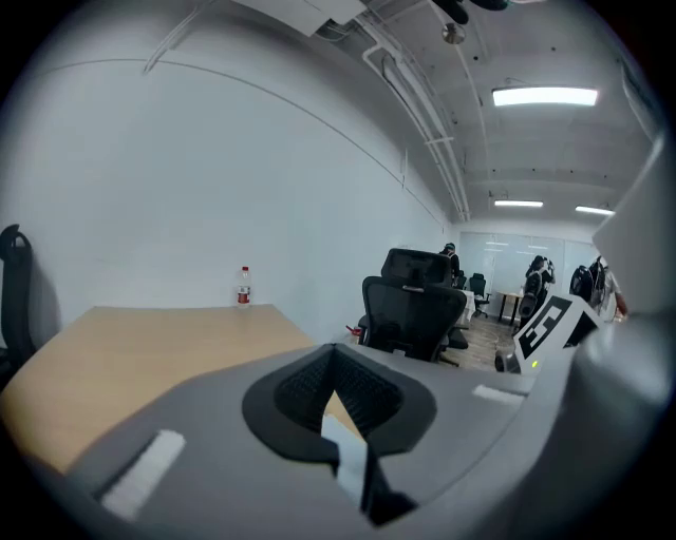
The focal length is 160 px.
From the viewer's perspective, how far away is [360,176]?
1395 mm

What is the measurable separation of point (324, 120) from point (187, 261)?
1396 mm

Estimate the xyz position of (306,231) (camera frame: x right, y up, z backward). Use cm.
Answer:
(-20.2, 24.7, -106.9)

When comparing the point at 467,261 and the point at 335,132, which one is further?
the point at 467,261

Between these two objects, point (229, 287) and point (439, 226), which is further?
point (439, 226)

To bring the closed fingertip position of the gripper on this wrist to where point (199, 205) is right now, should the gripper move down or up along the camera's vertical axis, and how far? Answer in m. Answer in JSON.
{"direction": "up", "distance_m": 0.361}

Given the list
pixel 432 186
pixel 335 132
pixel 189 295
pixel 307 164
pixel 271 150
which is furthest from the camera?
pixel 432 186

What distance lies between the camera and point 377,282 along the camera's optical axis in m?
0.816

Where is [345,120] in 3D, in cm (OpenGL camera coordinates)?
(9.0, 137.9, -118.0)

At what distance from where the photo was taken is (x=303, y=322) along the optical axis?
1122 millimetres

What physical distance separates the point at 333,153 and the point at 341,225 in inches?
23.80

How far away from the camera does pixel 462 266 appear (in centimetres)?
474.1

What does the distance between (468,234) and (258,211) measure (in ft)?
21.347

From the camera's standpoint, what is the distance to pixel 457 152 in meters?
2.861

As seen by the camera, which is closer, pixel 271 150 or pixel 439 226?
pixel 271 150

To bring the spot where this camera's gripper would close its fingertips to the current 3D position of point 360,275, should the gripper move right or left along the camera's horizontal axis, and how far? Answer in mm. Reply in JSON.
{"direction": "right", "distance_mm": 229}

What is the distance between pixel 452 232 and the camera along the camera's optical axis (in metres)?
5.060

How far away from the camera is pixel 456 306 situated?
25.51 inches

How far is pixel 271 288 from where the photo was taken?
938 millimetres

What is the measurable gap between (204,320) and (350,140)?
1.722 meters

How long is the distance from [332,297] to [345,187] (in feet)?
3.112

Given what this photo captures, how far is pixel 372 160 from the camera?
4.915ft

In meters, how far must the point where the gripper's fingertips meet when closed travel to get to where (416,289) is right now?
0.686

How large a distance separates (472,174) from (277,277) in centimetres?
588.7

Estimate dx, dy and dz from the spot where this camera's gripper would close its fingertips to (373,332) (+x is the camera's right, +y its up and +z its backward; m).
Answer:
(0.218, -0.347, -0.807)

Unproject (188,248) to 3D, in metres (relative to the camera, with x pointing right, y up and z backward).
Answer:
(-0.715, 0.092, -0.607)

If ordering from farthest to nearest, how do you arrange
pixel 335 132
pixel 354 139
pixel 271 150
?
pixel 354 139
pixel 335 132
pixel 271 150
